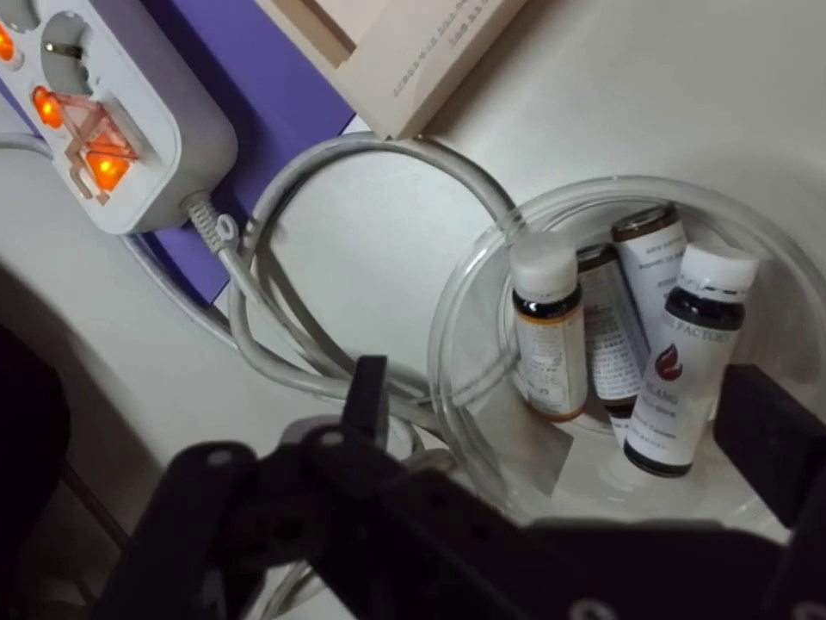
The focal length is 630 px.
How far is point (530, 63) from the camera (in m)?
0.252
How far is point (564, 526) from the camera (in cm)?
9.5
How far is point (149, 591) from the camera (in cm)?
8.0
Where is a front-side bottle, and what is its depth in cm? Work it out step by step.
Pixel: (705, 311)
Endpoints: (650, 472), (725, 248)
Size in the image = √((725 - 650)² + (472 - 248)²) = 236 px
Actual size ≈ 8.1 cm
Distance = focal length × actual size / size in the image = 630 × 8.1 / 236 = 21.6 cm
